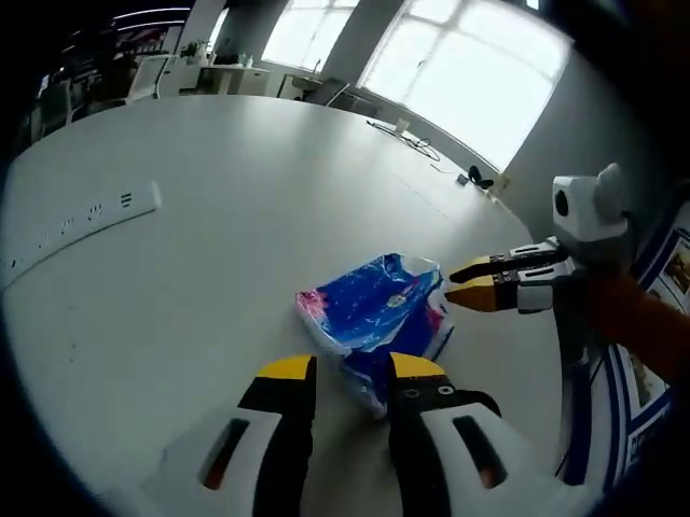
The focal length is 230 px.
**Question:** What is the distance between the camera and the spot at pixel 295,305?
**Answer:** 6.5in

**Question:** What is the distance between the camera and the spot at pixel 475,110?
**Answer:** 58.6in

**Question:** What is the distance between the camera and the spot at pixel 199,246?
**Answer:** 6.3in

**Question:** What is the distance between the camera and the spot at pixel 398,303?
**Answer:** 6.9in

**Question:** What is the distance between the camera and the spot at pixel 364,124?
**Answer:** 35.2in

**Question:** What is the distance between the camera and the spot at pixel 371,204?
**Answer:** 13.1in

